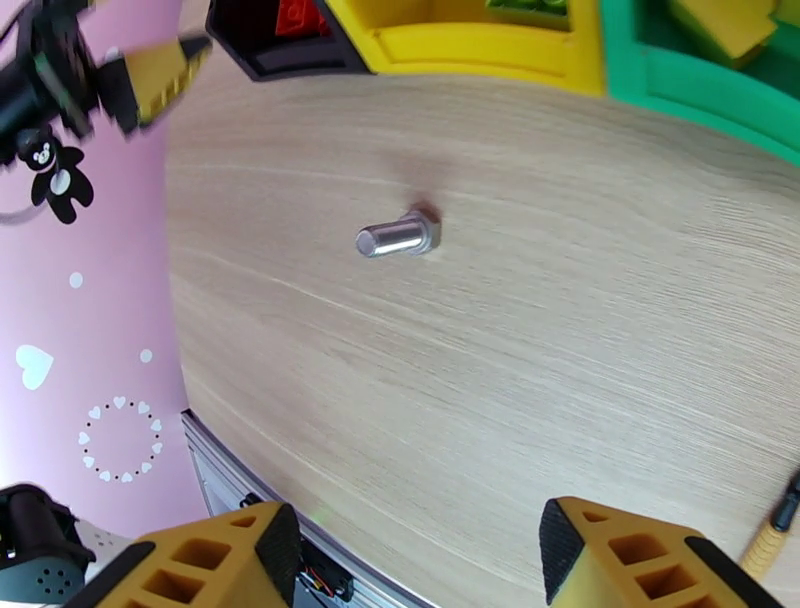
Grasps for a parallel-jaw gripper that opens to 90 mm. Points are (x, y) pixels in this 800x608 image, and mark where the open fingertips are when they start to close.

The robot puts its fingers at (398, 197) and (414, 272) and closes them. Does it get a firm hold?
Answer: Yes

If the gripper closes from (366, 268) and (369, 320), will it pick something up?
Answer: No

